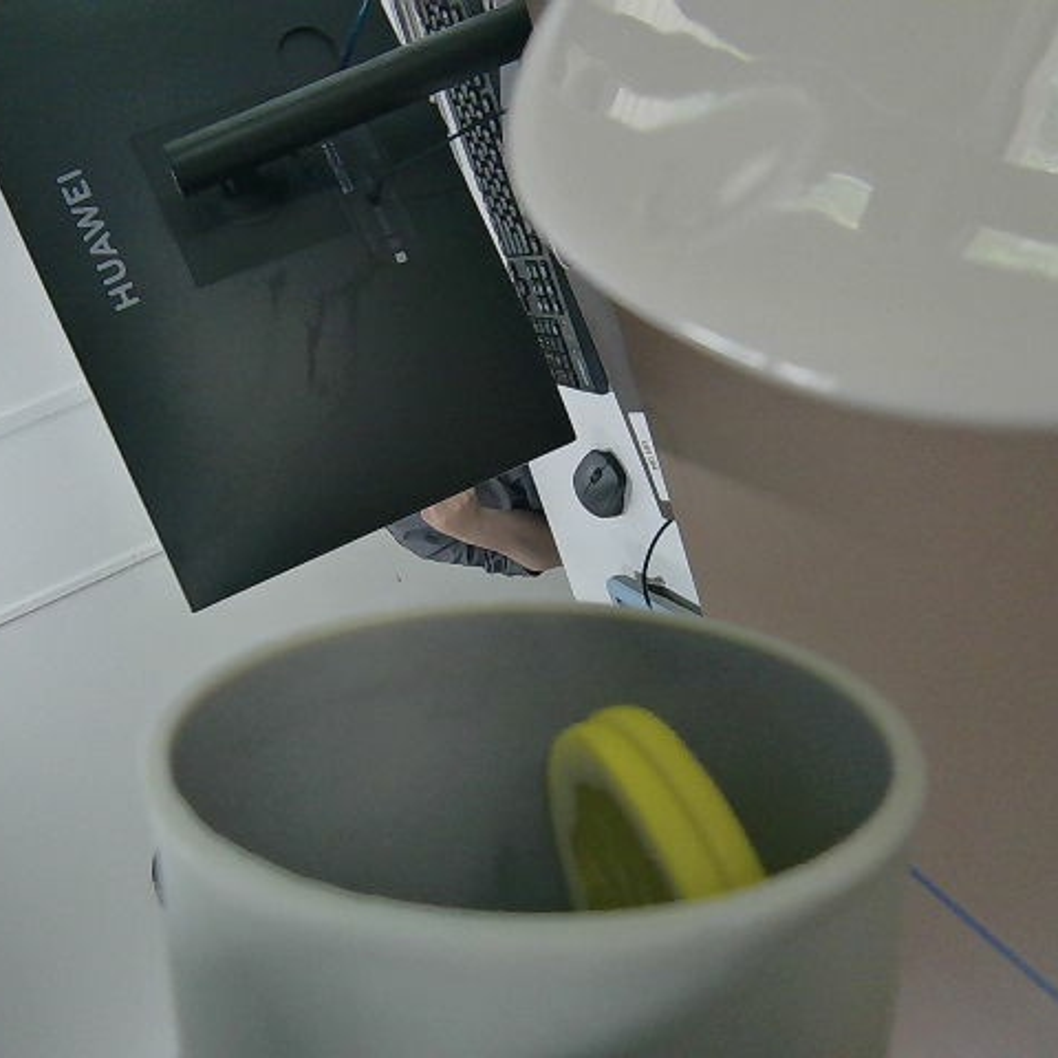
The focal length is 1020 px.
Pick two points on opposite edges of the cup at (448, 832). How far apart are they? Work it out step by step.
Real size ≈ 7.7 cm
Endpoints: (157, 832), (911, 832)
Apparent size = 911 - 157 = 754 px
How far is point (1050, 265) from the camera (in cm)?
14.1
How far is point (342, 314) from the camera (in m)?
0.745
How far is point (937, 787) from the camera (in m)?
0.567
